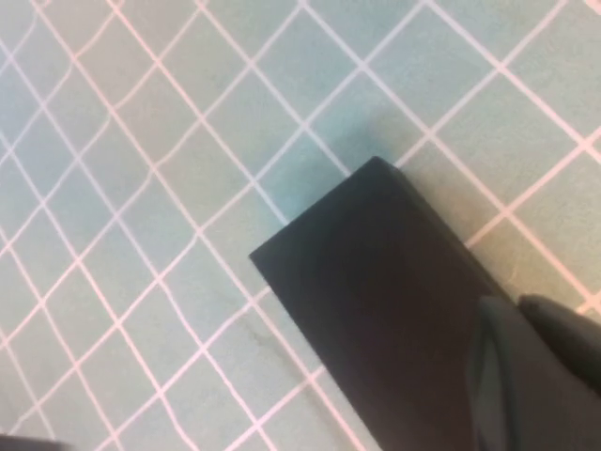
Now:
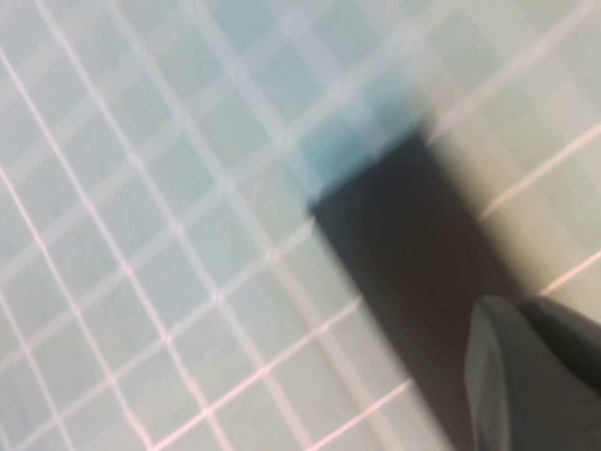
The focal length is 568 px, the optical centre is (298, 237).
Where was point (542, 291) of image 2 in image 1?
hidden
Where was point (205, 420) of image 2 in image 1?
out of view
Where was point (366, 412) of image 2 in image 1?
out of view
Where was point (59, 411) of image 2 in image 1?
out of view
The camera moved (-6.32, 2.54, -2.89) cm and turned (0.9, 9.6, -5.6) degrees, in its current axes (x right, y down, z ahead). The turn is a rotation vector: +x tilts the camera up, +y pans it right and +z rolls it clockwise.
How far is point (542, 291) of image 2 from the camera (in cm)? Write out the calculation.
In image 1: hidden, so can't triangulate
Estimated depth ~ 30.8 cm
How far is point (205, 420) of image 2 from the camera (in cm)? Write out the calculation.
In image 1: out of view, so can't triangulate
Estimated depth ~ 34.5 cm
